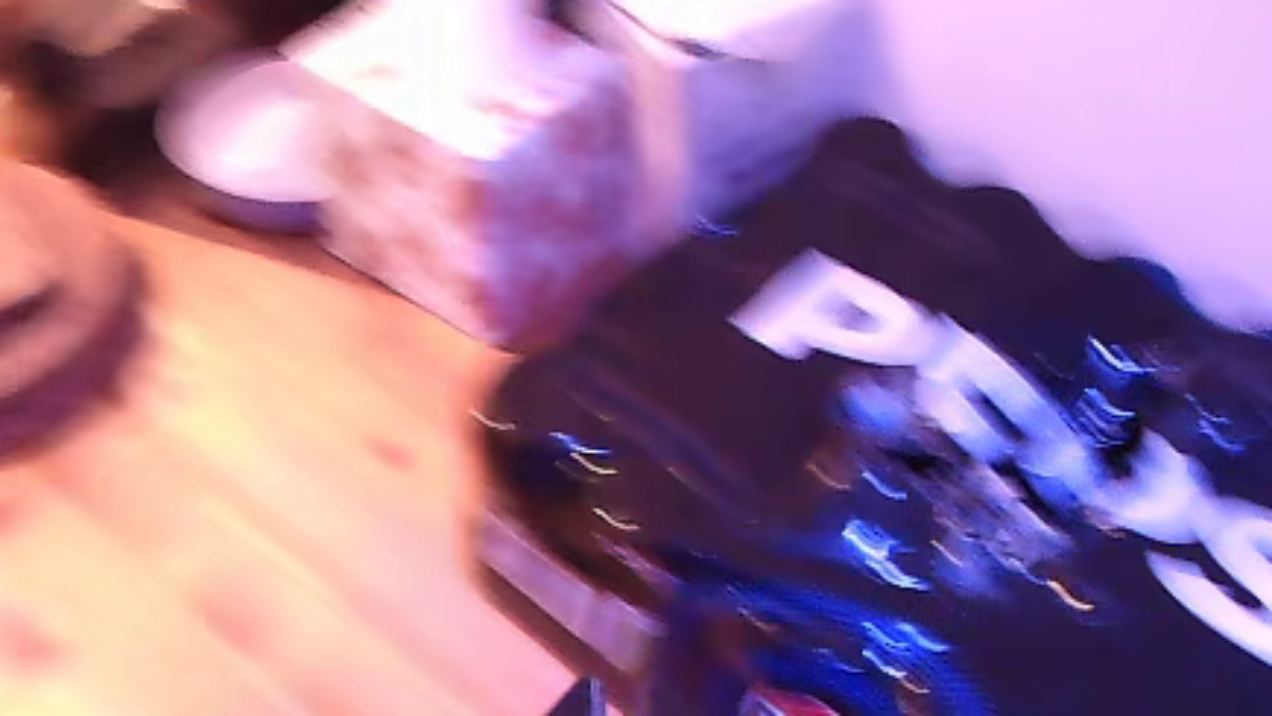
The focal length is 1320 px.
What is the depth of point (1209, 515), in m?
0.461
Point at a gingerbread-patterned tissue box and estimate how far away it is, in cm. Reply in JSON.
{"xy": [492, 200], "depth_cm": 59.7}
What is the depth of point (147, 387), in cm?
65.0
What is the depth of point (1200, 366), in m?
0.504
